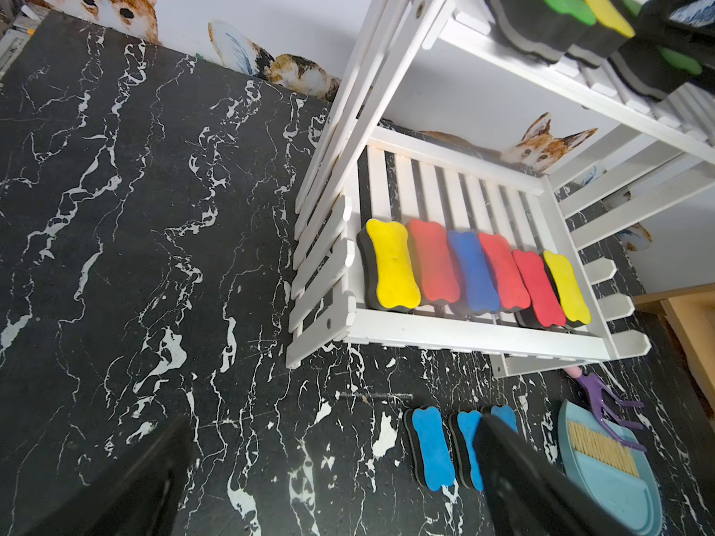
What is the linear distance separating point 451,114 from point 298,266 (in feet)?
1.427

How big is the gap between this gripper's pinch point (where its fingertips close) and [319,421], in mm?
236

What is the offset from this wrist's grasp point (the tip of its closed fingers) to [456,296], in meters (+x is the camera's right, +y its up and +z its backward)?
(0.085, 0.028, -0.152)

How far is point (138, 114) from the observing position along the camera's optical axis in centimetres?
36.0

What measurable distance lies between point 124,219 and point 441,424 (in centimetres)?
40.5

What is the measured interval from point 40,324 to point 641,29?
486 millimetres

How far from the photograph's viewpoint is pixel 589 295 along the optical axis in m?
0.329

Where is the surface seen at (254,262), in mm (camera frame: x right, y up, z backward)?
(-123, 6, -347)

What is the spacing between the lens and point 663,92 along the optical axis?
0.192m

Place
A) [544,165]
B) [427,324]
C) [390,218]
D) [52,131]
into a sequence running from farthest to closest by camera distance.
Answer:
[544,165] → [52,131] → [390,218] → [427,324]

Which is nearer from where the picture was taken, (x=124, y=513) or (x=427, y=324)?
(x=124, y=513)

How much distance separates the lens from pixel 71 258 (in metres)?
0.271

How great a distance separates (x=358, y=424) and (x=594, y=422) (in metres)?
0.367

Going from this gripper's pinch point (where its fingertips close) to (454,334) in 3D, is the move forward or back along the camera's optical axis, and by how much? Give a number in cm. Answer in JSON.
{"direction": "forward", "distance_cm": 14.4}

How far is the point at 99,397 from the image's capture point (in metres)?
0.242

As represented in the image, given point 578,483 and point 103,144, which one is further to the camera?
point 578,483

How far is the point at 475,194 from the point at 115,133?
43.0 centimetres

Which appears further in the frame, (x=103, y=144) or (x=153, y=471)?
(x=103, y=144)

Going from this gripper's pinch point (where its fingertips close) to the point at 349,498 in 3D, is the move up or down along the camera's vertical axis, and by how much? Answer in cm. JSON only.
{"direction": "down", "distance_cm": 15.9}

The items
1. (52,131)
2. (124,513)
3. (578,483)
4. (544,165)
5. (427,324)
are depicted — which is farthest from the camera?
(544,165)

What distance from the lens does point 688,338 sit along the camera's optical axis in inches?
20.49

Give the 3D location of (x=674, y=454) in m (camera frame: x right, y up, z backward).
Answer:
(0.488, -0.271, -0.511)

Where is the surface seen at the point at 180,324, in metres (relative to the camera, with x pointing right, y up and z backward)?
(-0.178, -0.053, -0.289)

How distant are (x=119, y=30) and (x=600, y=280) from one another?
2.310ft

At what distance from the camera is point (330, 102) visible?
0.544 metres

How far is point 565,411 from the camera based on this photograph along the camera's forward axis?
0.436 metres

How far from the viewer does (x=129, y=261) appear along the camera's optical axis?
0.291 metres
